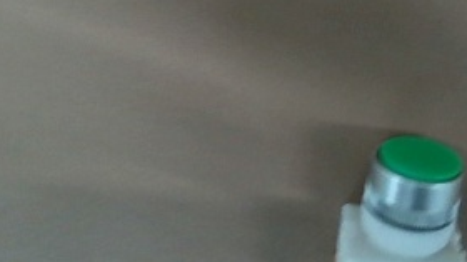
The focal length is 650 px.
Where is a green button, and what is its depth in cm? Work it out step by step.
Position in the image: (422, 159)
Edge pixels: (378, 147), (462, 170)
Apparent size = √((462 − 378)² + (170 − 147)²) = 87 px
True size ≈ 2.6 cm
Depth = focal length × true size ÷ apparent size = 650 × 2.6 ÷ 87 = 19.4 cm
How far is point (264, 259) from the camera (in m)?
0.217
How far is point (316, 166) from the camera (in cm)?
20.4
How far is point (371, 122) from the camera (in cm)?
19.9
